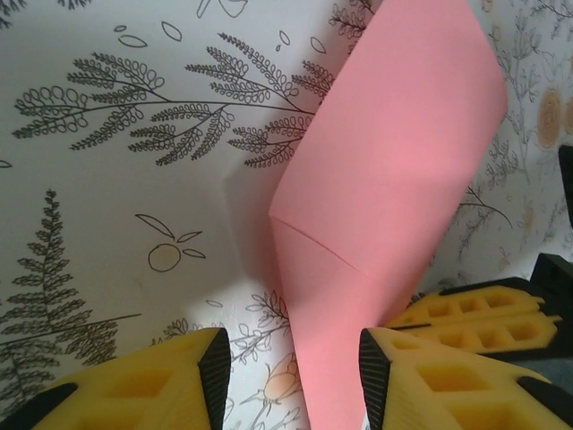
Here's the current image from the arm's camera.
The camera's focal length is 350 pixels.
**Estimate the distance from the camera to the paper located at (394, 179). Round it.**
The paper located at (394, 179) sits about 13 cm away.

**how much further back is the point at (517, 232) compared to the point at (167, 146)
Round it.**
About 13 cm further away.

**How far into the scene is the point at (70, 196), counting from the camera? Round it.**
Close to 8 cm.

**how far apart the point at (214, 71) and the point at (517, 232)
Round it.**
That's roughly 22 cm.

**how far away is the point at (109, 150) from the camera in this shot
Round it.**
Maybe 8 cm.

